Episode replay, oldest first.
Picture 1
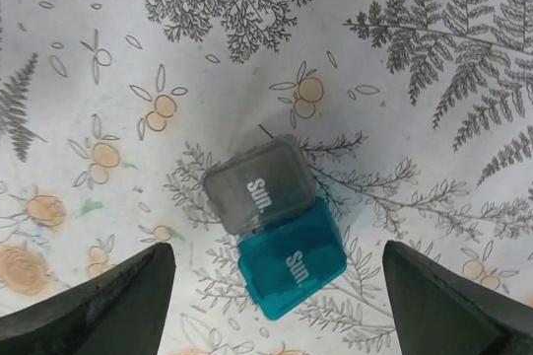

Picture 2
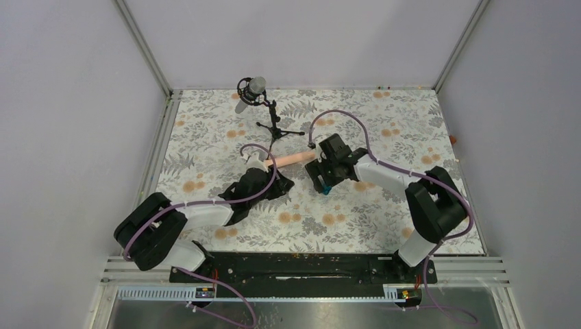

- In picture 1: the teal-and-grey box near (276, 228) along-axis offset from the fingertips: 1.3 cm
